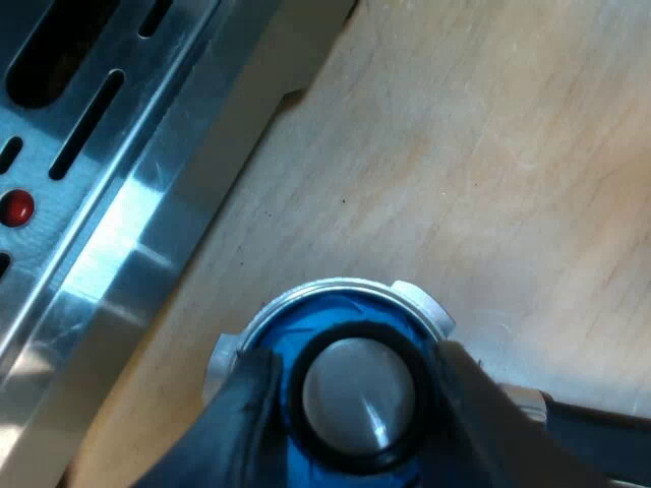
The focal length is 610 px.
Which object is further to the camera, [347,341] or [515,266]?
[515,266]

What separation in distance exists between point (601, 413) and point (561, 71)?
11.9cm

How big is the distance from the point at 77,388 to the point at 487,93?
0.164 m

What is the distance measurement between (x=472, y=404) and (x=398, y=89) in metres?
0.152

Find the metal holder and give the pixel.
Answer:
[423,300]

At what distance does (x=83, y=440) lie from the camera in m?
0.200

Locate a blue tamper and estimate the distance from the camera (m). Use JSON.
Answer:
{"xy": [360, 399], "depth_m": 0.097}

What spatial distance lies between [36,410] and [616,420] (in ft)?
0.510

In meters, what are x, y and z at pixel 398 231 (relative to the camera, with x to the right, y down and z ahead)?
(0.022, -0.010, 0.211)

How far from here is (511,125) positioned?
21.6 cm

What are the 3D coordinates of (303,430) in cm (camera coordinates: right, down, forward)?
(-0.5, 2.7, 9.6)

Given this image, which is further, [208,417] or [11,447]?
[11,447]

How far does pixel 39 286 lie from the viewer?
0.511 feet

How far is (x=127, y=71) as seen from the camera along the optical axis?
0.536 ft

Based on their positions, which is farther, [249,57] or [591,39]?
[591,39]

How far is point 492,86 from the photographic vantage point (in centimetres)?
21.9

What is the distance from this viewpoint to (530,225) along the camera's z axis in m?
0.210

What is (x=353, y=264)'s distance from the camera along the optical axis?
0.210 meters

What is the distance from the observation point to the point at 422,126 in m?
0.217
